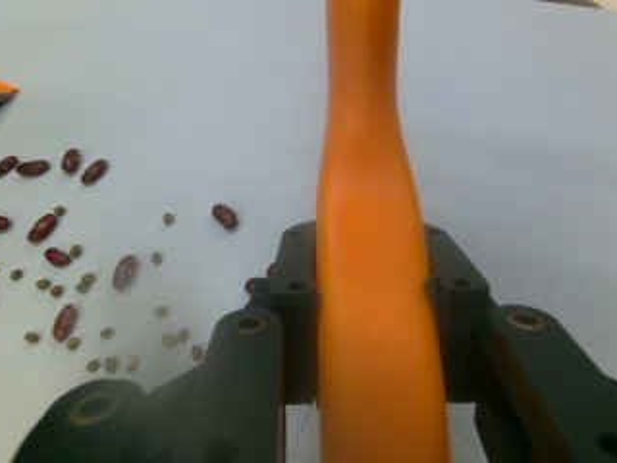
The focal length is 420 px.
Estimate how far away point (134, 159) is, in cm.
22.5
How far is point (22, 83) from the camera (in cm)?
27.9
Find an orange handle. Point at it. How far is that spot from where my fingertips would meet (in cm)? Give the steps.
Where the fingertips would meet: at (356, 262), depth ≈ 11.2 cm
Orange handle: at (382, 400), depth ≈ 7.1 cm
Ahead = object depth − fingertip depth = 7.1 − 11.2 = -4.1 cm
Right of the fingertips ≈ 0.1 cm
Down from the fingertips ≈ 2.0 cm
Straight-line distance = √(ahead² + right² + down²) = √((-4.1)² + 0.1² + 2.0²) = 4.6 cm
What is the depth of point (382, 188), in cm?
9.0
